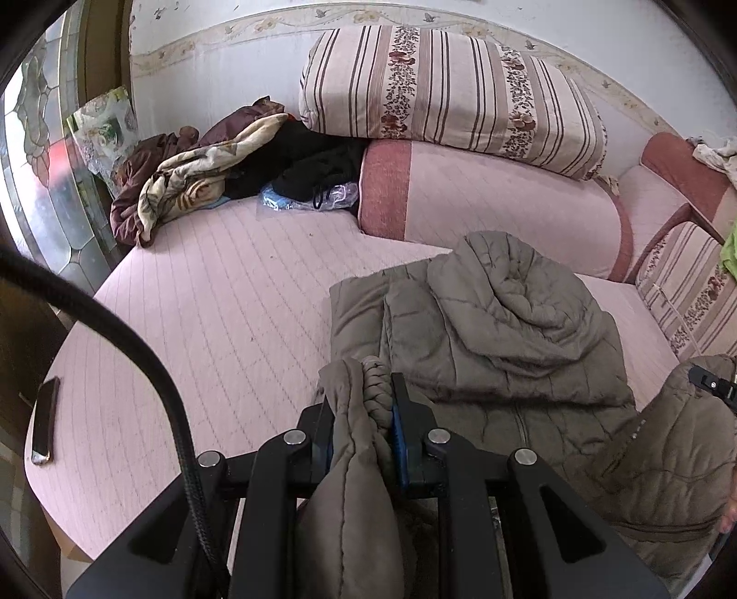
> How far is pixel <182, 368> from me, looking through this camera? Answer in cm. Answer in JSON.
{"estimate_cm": 32.8}
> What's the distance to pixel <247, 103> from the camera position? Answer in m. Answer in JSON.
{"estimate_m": 0.645}
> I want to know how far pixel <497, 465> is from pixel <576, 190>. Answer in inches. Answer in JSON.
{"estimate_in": 30.8}
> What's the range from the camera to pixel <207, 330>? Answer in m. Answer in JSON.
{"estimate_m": 0.379}
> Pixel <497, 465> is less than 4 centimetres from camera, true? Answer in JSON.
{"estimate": false}
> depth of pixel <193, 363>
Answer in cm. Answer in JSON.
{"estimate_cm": 33.6}
